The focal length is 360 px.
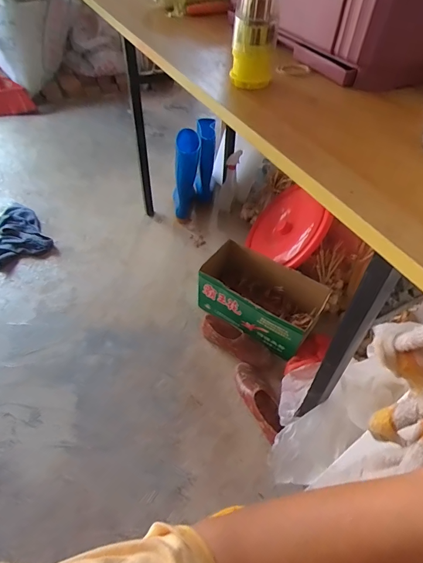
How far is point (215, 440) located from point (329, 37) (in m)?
0.83

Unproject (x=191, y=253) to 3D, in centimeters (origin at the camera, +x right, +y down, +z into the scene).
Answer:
(-7.3, -10.5, 132.3)

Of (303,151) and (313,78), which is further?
(313,78)

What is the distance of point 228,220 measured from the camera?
1.44 meters

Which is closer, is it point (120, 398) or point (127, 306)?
point (120, 398)

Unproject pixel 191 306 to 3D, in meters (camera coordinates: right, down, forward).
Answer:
(-0.062, 0.081, 1.131)

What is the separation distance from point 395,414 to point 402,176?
0.715 feet

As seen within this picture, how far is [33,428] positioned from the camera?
35.53 inches

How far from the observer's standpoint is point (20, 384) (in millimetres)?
980

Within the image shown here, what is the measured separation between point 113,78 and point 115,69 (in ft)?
0.38

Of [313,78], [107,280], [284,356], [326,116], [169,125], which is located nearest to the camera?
[326,116]

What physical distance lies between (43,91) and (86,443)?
170.7 centimetres

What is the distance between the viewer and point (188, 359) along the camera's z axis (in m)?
1.02

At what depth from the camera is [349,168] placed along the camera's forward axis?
32.9 centimetres

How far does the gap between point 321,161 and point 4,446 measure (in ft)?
3.21

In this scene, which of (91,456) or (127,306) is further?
(127,306)

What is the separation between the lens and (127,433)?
2.943 feet

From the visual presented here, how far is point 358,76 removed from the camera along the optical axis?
17.26 inches

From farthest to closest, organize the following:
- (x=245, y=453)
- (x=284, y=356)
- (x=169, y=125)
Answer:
(x=169, y=125), (x=284, y=356), (x=245, y=453)

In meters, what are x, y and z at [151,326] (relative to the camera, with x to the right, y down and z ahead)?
(-0.183, 0.137, 1.091)

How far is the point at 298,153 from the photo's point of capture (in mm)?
331

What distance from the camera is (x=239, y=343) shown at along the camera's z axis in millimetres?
1000

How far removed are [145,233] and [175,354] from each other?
0.53m
